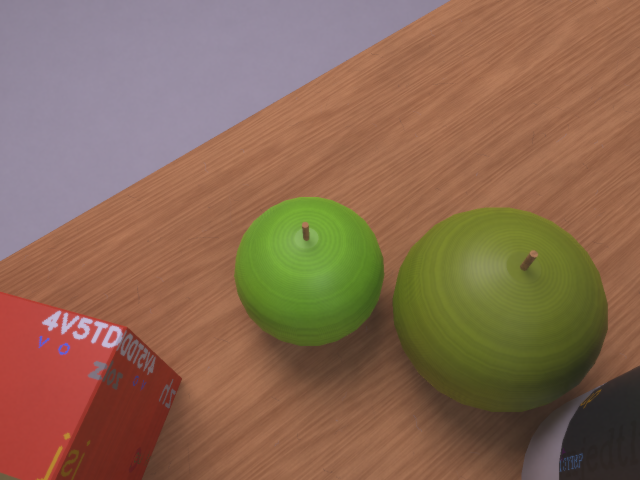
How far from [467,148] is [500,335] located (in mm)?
149

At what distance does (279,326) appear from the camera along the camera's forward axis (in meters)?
0.203

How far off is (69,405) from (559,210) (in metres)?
0.241

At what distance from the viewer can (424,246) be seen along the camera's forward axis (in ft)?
0.650

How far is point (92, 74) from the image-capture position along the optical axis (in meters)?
1.197

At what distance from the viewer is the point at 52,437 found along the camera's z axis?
15.4 cm

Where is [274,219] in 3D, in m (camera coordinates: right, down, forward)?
(-0.018, -0.008, 0.208)

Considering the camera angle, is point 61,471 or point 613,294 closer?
point 61,471

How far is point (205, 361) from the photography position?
0.779ft

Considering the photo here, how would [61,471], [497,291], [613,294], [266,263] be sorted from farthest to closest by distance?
1. [613,294]
2. [266,263]
3. [497,291]
4. [61,471]

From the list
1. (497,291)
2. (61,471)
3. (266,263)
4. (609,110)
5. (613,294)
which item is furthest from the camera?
(609,110)

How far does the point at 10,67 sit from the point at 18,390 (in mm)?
1307

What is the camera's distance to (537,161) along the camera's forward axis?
28.7 centimetres

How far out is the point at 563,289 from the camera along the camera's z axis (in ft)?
0.568

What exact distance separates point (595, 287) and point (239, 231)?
166 millimetres

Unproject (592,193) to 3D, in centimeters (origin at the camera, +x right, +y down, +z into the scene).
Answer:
(14.5, -2.5, 27.6)

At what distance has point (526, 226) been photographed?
18.6 centimetres

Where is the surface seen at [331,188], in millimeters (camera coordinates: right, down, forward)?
(6, -28, 281)

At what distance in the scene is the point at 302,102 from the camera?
1.021 ft

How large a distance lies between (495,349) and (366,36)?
1188 millimetres

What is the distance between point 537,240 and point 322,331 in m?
0.086

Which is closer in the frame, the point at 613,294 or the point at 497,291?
the point at 497,291

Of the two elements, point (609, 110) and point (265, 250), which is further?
point (609, 110)
